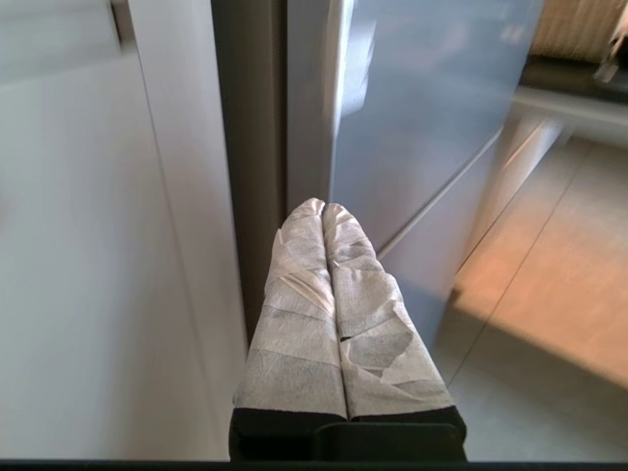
<question>3000 millimeters: is the spot at x=615, y=388 farther than that from the camera?</question>
<answer>Nope</answer>
<question>Compared to the spot at x=203, y=74, how much farther from the lens is the spot at x=546, y=259?</question>
<answer>1449 millimeters</answer>
<question>Distance from camera: which is greater, the spot at x=210, y=316 or the spot at x=135, y=286?</question>
<answer>The spot at x=210, y=316</answer>
<question>how far away is the spot at x=526, y=187 from the spot at x=154, y=282</question>
<answer>2159 millimeters</answer>
<question>Give me the depth of the spot at x=154, y=282.</question>
<answer>327 millimeters</answer>
<question>How far off is the spot at x=615, y=388 from the spot at x=546, y=259?</question>
<answer>570 millimeters</answer>
<question>Is the separation between the spot at x=526, y=187 and the camera under 4000 millimeters?</question>
<answer>Yep</answer>
